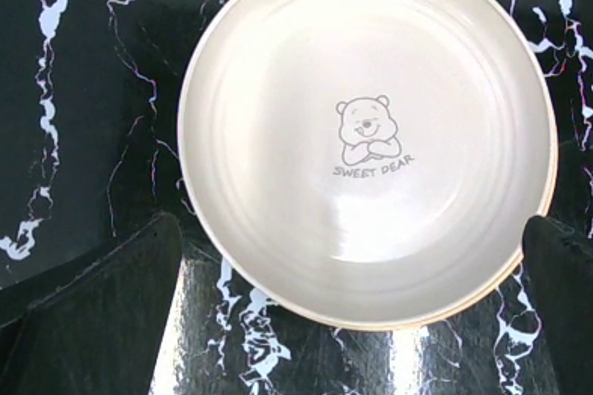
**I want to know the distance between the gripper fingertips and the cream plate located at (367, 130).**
around 178mm

